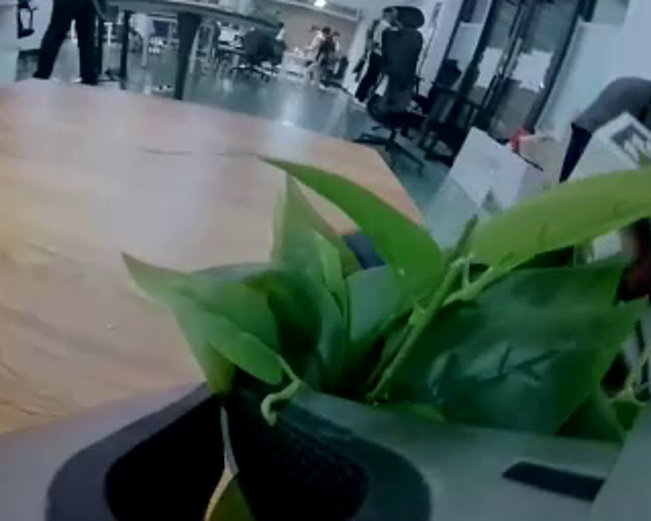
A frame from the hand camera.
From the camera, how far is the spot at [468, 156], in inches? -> 120 inches.
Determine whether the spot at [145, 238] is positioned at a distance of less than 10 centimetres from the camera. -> No.
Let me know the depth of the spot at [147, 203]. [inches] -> 12 inches.
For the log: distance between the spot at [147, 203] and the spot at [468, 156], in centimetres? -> 334 centimetres.
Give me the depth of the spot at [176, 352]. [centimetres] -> 18 centimetres.
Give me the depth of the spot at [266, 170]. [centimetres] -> 48 centimetres.
